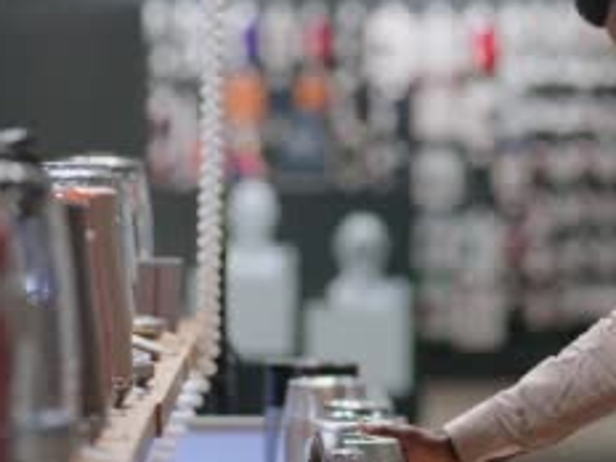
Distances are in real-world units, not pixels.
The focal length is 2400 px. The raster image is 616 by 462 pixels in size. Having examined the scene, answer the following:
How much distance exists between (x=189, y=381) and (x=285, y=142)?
9240 millimetres

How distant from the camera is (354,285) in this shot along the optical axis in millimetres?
11480

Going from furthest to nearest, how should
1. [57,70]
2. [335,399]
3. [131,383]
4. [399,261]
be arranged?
1. [399,261]
2. [57,70]
3. [335,399]
4. [131,383]

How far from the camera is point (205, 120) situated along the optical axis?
13.8ft

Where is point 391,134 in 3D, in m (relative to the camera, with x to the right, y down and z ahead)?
(0.46, -0.53, 13.18)

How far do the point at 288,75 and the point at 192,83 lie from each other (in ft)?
1.75

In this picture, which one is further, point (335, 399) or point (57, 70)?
point (57, 70)

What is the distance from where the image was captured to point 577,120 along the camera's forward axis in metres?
13.4

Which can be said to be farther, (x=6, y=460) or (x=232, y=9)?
(x=232, y=9)

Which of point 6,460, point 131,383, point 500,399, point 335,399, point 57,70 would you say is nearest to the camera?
point 6,460

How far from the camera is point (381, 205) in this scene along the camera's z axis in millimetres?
11596

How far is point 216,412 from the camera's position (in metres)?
5.63

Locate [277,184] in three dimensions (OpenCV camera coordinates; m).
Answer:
(-0.16, -0.25, 12.87)

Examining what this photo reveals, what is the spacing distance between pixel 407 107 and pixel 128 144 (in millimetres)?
5205

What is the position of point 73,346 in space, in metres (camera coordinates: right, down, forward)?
(-0.20, 0.10, 2.01)

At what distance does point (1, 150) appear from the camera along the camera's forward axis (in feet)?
6.90

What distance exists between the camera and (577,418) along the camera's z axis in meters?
3.45

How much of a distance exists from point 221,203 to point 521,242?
8.82 meters

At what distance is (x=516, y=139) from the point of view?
44.0 ft

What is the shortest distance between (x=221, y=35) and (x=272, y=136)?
9089 millimetres

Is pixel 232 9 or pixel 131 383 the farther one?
pixel 232 9

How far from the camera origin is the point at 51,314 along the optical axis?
1915 millimetres

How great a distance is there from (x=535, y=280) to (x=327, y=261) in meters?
1.96
